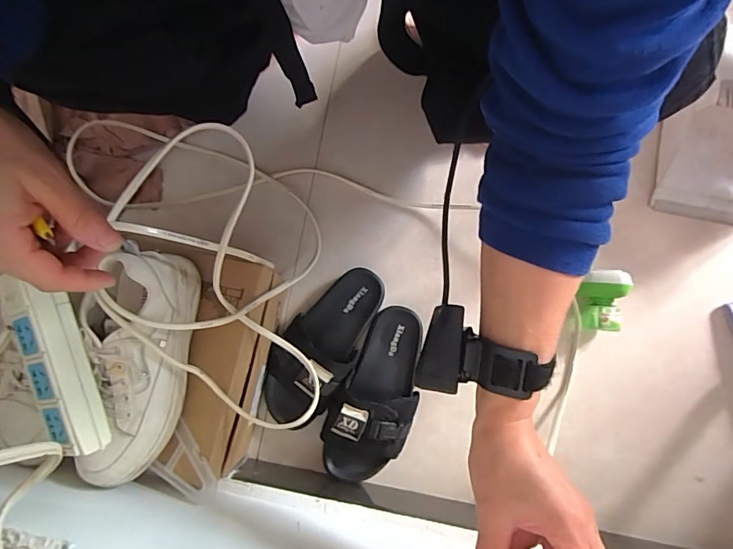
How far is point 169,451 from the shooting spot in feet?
1.563

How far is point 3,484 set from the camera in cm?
39.3

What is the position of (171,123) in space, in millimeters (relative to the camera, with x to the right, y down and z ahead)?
(-308, -238, 678)

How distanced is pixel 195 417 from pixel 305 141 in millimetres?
445

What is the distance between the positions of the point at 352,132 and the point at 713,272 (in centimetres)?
58.2

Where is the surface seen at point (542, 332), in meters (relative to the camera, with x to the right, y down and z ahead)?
(0.129, 0.043, 0.341)

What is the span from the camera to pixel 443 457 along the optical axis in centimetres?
65.5

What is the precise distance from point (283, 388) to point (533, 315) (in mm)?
387

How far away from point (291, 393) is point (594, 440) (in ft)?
1.384

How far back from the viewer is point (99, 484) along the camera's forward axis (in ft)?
1.436

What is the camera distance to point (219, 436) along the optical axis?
487 millimetres

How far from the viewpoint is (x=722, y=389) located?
67.7 centimetres

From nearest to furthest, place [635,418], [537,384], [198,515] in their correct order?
[537,384], [198,515], [635,418]

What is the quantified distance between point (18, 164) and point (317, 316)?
440mm

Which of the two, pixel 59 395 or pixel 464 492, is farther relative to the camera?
pixel 464 492

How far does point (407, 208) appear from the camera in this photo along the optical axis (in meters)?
0.704

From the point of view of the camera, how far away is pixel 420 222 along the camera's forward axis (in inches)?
27.49

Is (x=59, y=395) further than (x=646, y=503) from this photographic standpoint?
No

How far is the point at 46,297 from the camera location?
377mm

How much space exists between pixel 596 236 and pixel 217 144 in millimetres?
576

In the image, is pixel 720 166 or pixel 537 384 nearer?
pixel 537 384

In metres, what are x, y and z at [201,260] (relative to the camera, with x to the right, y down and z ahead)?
(-0.194, -0.016, 0.509)

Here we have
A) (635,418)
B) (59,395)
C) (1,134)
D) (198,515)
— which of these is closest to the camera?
(1,134)
